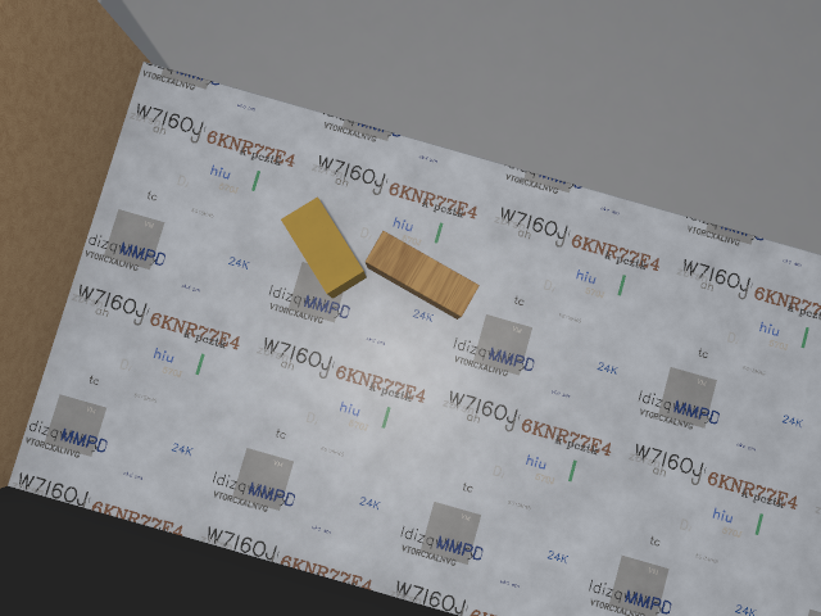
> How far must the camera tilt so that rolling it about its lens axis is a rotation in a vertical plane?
86 deg.
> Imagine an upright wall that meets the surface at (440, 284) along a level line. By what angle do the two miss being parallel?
90 deg.
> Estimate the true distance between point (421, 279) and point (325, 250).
162 mm.
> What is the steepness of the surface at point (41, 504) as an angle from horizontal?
90 deg.
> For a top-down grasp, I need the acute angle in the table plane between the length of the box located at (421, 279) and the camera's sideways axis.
30 deg.
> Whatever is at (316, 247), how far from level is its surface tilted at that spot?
0 deg.
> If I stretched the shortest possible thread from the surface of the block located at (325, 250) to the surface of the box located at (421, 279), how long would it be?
9 mm.
